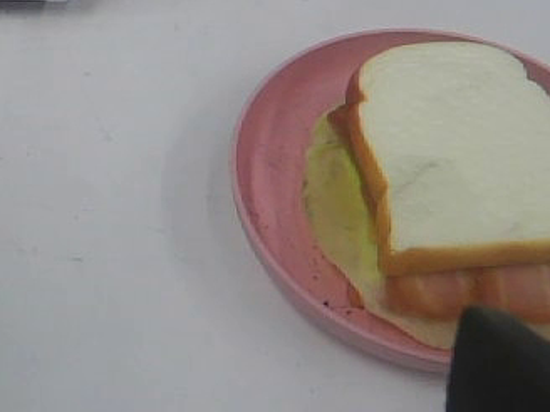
Which is farther from the spot the photo was taken from, the point at (113, 303) or the point at (9, 37)? Answer: The point at (9, 37)
How much distance separates the camera from the point at (79, 195)? Answer: 0.43m
Order the point at (160, 111) and the point at (311, 387) by distance to the camera: which is closest? Answer: The point at (311, 387)
Depth reading at the point at (255, 74)? Answer: 0.49m
What depth would a depth sensor at the camera report for the point at (277, 92)? Answer: 0.45m
